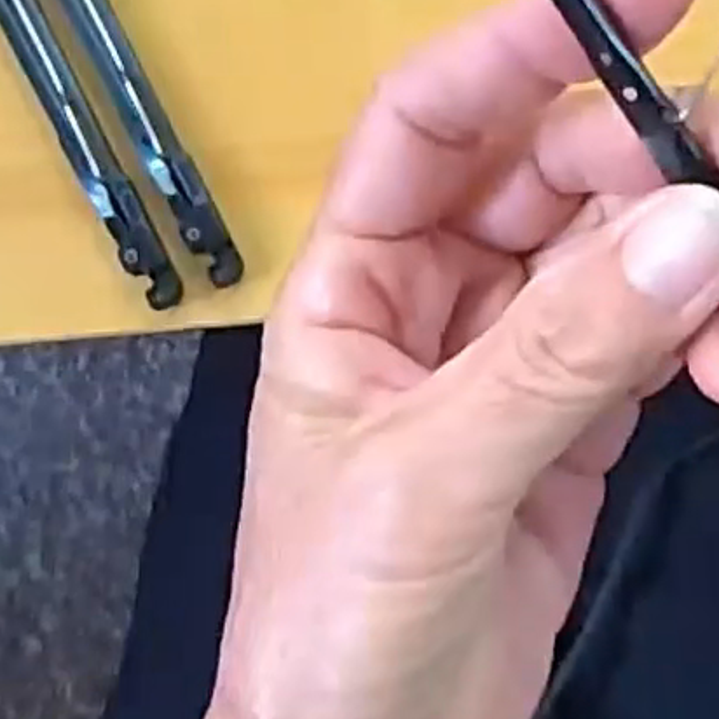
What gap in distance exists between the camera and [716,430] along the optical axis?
0.369 metres

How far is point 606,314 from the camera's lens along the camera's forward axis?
0.502 feet

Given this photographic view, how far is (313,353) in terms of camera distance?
0.183 metres

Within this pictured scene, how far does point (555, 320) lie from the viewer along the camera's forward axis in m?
0.155

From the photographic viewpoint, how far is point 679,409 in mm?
372

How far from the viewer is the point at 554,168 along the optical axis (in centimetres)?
17.8

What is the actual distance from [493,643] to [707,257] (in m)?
0.077

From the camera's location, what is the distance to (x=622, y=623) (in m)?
0.371

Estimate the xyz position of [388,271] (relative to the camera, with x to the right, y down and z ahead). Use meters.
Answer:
(0.005, -0.014, 0.179)

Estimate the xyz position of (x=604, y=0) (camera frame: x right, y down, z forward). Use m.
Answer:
(0.033, -0.048, 0.145)

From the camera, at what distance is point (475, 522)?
0.163 m

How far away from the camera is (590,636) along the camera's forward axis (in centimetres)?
37.1

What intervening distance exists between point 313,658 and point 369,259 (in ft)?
0.208

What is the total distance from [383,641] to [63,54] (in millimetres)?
146

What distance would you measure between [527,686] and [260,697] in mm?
47

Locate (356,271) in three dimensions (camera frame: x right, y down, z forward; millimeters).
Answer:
(0, -14, 179)
